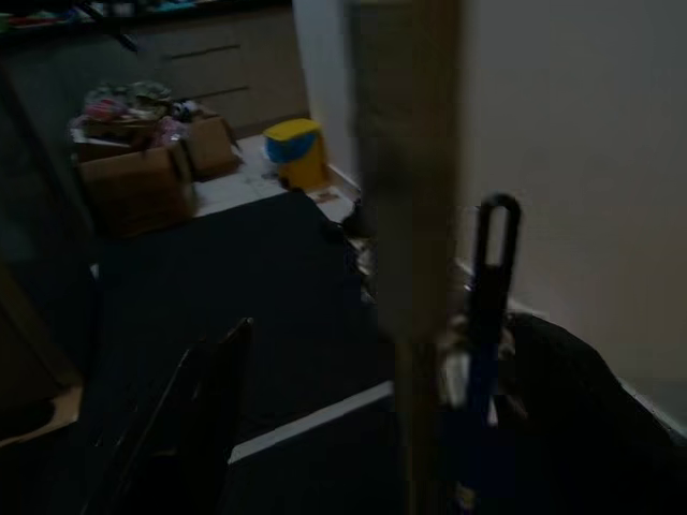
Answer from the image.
Estimate the distance between the camera and the point at (27, 378). [cm] 92.5 centimeters
what is distance of the point at (46, 355) to the camera
[cm] 91.8 centimeters
Is the point at (171, 400) or is the point at (31, 341) the farther one from the camera? the point at (31, 341)
How far back from the lens is the point at (522, 363)? [cm] 10.1 centimeters
From where this photo was taken, how far away is the point at (227, 454)? [cm] 8.9 centimeters
